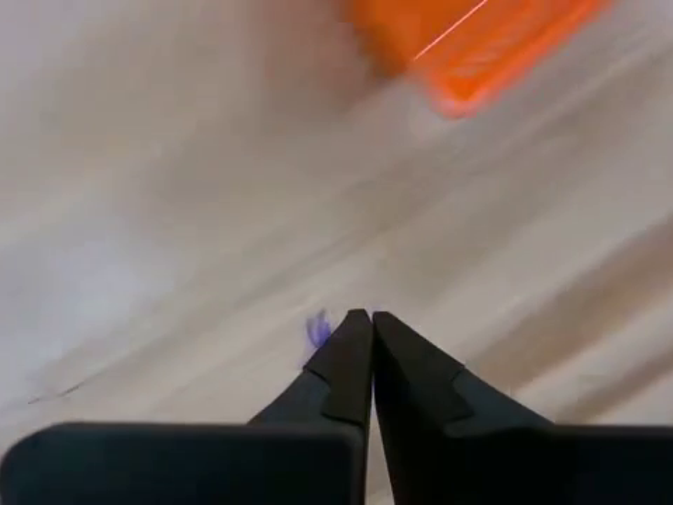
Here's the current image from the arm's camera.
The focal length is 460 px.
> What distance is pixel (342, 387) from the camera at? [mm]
approximately 67 mm
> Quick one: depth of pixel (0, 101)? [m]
approximately 0.142 m
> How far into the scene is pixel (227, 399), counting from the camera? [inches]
approximately 7.4 in
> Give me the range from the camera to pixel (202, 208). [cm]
approximately 16.4 cm
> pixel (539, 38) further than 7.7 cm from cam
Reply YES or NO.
YES
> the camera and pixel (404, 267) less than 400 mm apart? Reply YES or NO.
YES
